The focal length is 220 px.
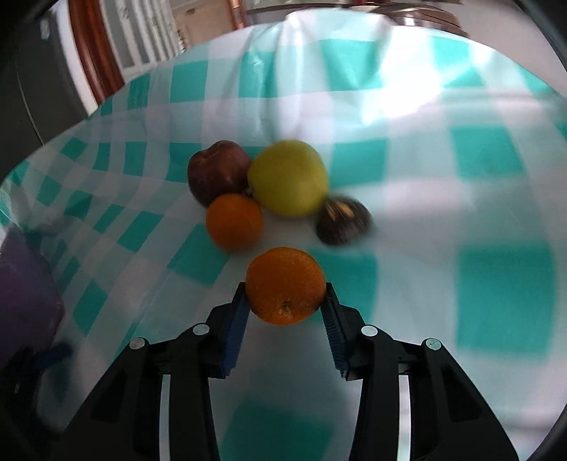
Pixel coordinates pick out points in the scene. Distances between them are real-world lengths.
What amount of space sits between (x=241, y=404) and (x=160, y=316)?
95 millimetres

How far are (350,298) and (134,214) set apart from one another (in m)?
0.28

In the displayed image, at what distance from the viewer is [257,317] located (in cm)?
13.7

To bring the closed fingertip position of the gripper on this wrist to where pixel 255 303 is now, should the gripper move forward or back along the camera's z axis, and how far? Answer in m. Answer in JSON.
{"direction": "back", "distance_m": 0.027}

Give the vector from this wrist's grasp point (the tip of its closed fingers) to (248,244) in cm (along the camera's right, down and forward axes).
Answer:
(-2.9, -2.9, 3.6)

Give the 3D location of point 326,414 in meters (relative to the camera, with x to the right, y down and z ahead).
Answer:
(0.023, 0.101, 0.090)

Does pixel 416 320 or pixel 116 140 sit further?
pixel 116 140

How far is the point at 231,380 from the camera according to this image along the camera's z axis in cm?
11.1

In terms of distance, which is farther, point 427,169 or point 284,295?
point 427,169

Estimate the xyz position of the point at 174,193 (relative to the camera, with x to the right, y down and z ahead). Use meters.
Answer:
(-0.143, -0.053, 0.252)

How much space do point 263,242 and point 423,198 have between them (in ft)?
0.42

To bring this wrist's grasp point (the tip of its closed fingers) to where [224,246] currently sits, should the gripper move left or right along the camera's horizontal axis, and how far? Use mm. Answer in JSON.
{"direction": "left", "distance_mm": 48}

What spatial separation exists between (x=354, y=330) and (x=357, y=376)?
2.0cm

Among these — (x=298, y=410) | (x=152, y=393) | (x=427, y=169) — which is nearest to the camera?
(x=152, y=393)

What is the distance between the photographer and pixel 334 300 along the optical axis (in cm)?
9.8

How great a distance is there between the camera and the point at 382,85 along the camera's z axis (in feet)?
0.50

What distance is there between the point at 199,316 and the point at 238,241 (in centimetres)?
6.3

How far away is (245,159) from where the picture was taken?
0.621 ft

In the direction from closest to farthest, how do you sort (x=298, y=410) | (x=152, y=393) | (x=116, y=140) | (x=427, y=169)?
(x=152, y=393) < (x=298, y=410) < (x=427, y=169) < (x=116, y=140)

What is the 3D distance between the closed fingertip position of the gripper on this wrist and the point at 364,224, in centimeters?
7.0

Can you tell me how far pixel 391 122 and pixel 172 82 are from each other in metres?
0.28

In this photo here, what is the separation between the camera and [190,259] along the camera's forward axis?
18.0cm

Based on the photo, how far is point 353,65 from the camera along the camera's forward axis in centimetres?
15.0

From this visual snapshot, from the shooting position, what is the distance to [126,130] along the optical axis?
26.3 cm

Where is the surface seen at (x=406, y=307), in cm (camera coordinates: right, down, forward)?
(7.1, 4.2, 10.9)

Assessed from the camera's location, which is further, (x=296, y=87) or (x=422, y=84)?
(x=296, y=87)

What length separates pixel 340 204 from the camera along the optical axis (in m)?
0.15
